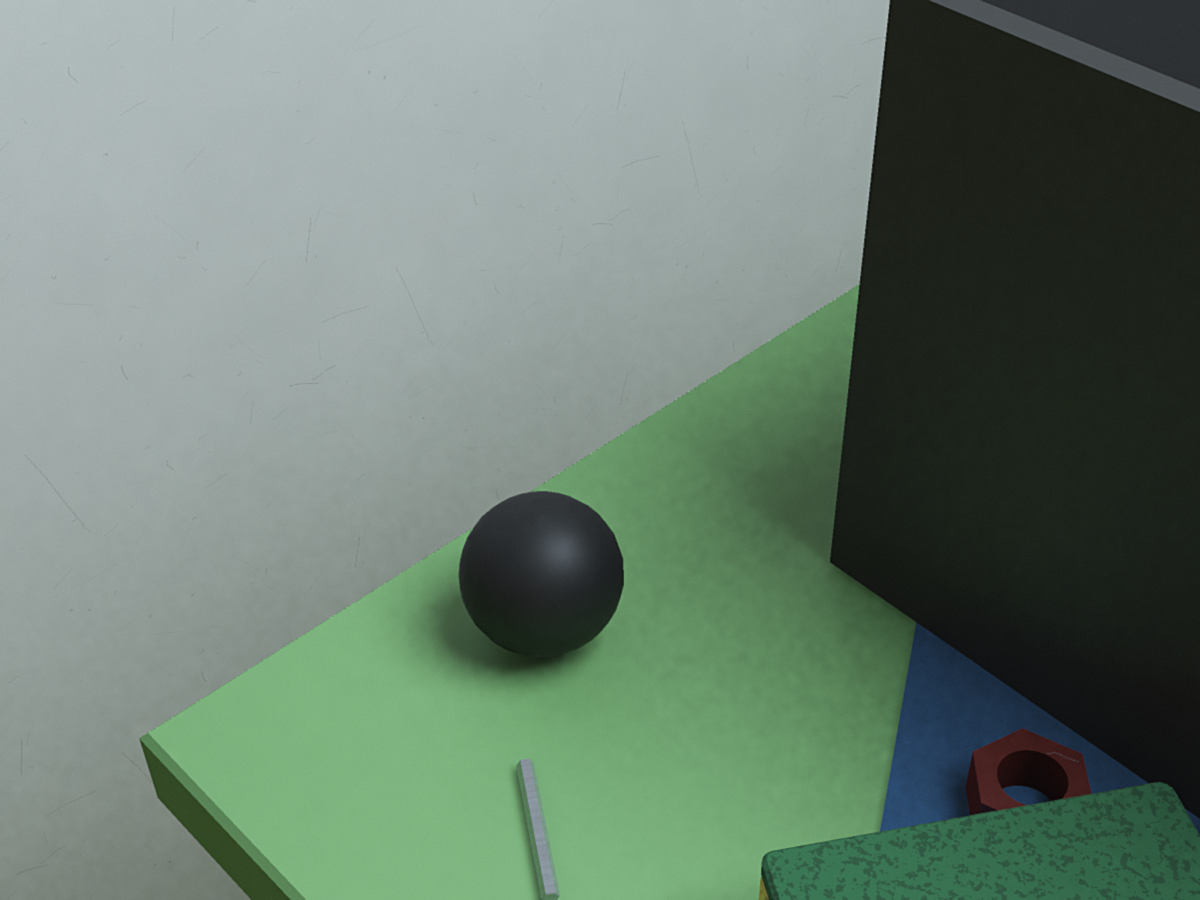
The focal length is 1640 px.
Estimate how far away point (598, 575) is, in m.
0.409
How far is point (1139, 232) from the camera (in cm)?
32.4
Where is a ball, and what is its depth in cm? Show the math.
Pixel: (541, 574)
Endpoints: (483, 515), (599, 632)
Size in the image = √((599 − 483)² + (632 − 515)²) = 165 px
Real size ≈ 4.2 cm
Distance = focal length × real size ÷ size in the image = 1640 × 4.2 ÷ 165 = 41.7 cm
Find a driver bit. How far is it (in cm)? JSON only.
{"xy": [537, 830], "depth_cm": 38.5}
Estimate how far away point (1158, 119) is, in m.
0.308
